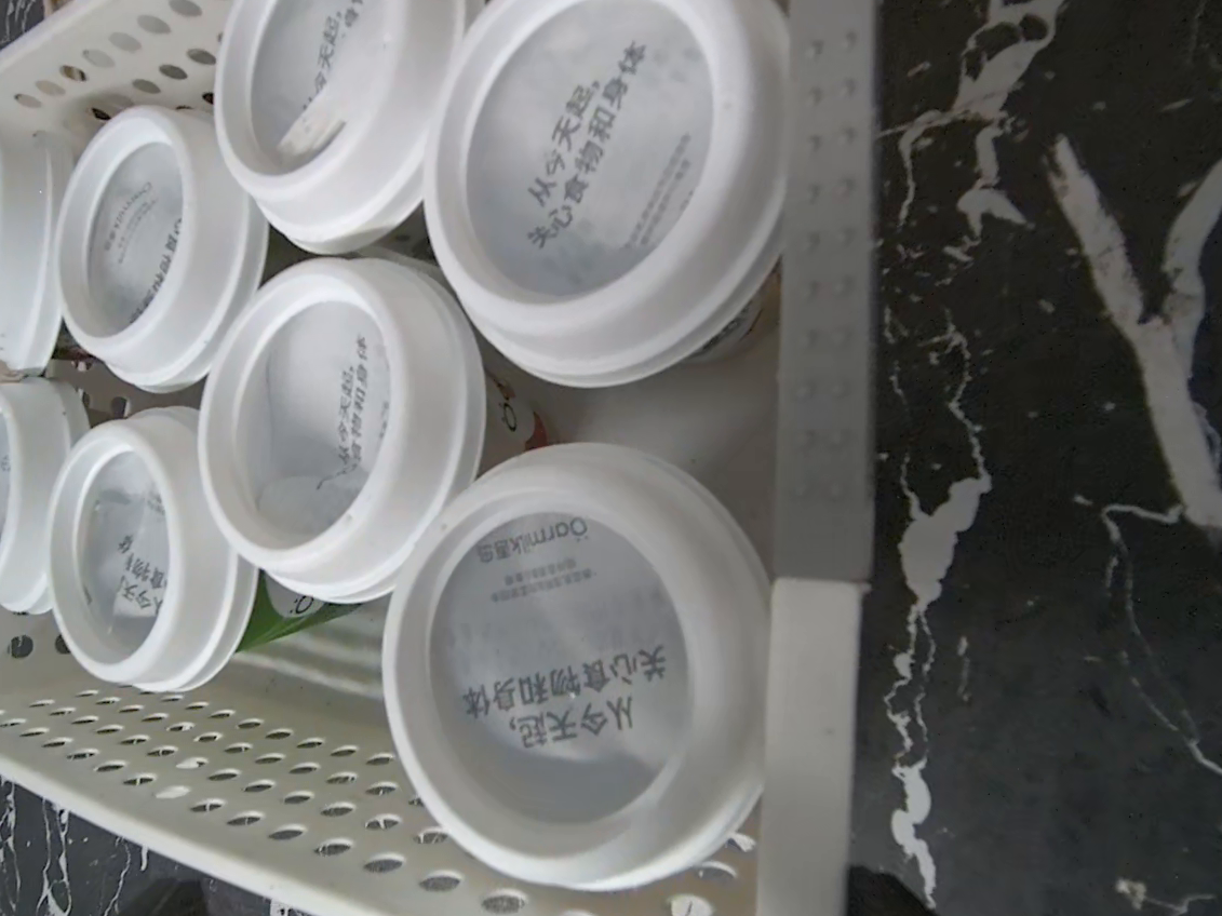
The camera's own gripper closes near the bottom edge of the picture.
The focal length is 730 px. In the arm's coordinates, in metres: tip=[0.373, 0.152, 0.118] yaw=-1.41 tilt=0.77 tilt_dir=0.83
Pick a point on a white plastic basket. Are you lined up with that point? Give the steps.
White plastic basket: at (249, 775)
Spot straight below the gripper: (598, 862)
Error right in the image ~ -0.118 m
Error up in the image ~ -0.008 m (measured parallel to the ground, though from here the point appears above the landing spot)
Image right, in the arm's axes = (cos(yaw), sin(yaw)) = (cos(-1.41), sin(-1.41)) = (0.160, -0.987)
Image up, in the arm's axes = (-sin(yaw), cos(yaw)) = (0.987, 0.160)
Move = error right * image right + error up * image up = -0.118 * (0.160, -0.987) + (-0.008) * (0.987, 0.160) = (-0.027, 0.115) m
Goal = tip + move = (0.373, 0.152) + (-0.027, 0.115) = (0.346, 0.267) m
Length of the move = sqrt((-0.027)**2 + 0.115**2) = 0.118 m
Lined up (within 0.02 m)? 0.118 >= 0.02, so no
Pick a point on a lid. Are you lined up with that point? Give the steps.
Lid: at (608, 135)
Spot straight below the gripper: (598, 862)
Error right in the image ~ 0.001 m
Error up in the image ~ 0.113 m
Image right, in the arm's axes = (cos(yaw), sin(yaw)) = (cos(-1.41), sin(-1.41)) = (0.160, -0.987)
Image up, in the arm's axes = (-sin(yaw), cos(yaw)) = (0.987, 0.160)
Move = error right * image right + error up * image up = 0.001 * (0.160, -0.987) + 0.113 * (0.987, 0.160) = (0.112, 0.017) m
Goal = tip + move = (0.373, 0.152) + (0.112, 0.017) = (0.485, 0.169) m
Length of the move = sqrt(0.112**2 + 0.017**2) = 0.113 m
Lined up (within 0.02 m)? 0.113 >= 0.02, so no
